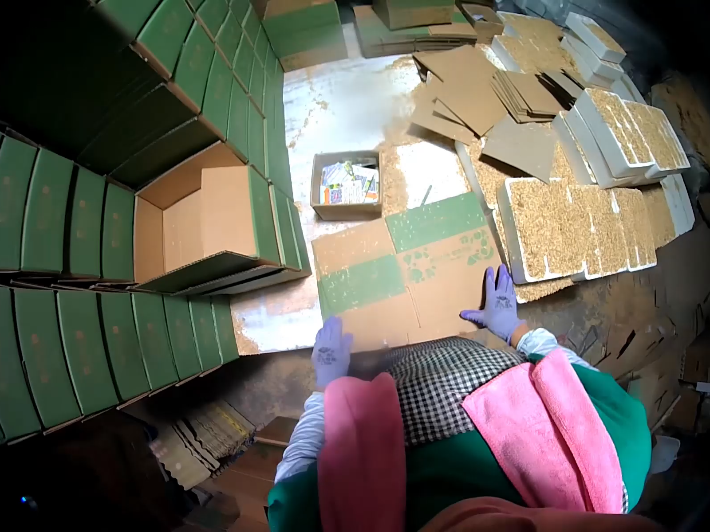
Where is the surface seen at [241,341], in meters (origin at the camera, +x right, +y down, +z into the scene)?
(-0.327, 0.218, 0.718)

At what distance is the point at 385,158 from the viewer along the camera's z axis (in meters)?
0.72

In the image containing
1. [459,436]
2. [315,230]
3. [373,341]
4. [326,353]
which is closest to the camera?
[459,436]

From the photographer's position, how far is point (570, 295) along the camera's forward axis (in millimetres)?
1319

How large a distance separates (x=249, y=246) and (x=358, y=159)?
36.0 centimetres

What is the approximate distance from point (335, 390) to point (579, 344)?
177.4 centimetres

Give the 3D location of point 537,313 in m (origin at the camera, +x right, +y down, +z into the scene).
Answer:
(1.058, 0.284, 1.312)

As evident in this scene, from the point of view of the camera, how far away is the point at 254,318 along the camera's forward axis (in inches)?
28.49

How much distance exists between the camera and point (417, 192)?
713 mm

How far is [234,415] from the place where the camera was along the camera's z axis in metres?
1.39

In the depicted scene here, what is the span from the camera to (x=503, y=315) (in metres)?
0.50

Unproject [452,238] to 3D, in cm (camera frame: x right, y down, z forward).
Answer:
(23.4, -6.6, 62.2)

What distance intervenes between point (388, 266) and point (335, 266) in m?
0.13

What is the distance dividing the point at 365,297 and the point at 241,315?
0.37 meters

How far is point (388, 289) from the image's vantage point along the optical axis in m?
0.63

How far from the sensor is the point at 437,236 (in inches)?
24.57

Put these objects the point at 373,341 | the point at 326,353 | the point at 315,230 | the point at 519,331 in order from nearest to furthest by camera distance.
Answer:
the point at 519,331 → the point at 326,353 → the point at 373,341 → the point at 315,230

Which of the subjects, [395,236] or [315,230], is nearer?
[395,236]

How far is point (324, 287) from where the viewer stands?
2.136ft

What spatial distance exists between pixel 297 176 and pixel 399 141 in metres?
0.32

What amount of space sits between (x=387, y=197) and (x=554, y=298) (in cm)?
133.9

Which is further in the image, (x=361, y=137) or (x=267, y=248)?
(x=361, y=137)

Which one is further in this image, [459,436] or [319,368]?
[319,368]
